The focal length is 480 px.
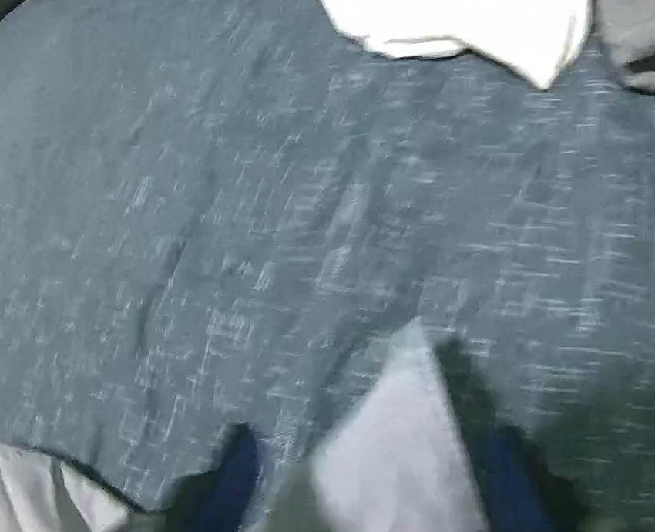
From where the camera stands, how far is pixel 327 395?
0.569 feet

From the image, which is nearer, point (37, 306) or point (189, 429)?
point (189, 429)

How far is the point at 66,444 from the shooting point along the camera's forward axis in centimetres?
20.2

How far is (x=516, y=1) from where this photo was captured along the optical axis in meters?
0.205

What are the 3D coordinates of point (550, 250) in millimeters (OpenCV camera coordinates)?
(87, -8, 171)

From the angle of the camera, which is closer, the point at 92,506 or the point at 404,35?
the point at 92,506

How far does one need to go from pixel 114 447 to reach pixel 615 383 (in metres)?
0.214

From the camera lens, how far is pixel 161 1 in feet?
1.159

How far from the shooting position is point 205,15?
0.320 m

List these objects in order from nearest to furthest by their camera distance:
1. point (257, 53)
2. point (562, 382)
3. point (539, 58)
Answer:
point (562, 382), point (539, 58), point (257, 53)

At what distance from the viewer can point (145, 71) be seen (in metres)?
0.310

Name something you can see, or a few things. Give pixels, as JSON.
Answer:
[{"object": "jacket", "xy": [398, 479]}]

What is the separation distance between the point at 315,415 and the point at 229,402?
3.7cm

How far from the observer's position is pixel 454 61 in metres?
0.230

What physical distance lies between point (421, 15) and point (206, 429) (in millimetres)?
232

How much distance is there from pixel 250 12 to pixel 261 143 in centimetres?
13.0

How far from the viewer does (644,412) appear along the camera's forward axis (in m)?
0.132

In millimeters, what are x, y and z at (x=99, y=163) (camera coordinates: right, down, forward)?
(-153, -71, 286)
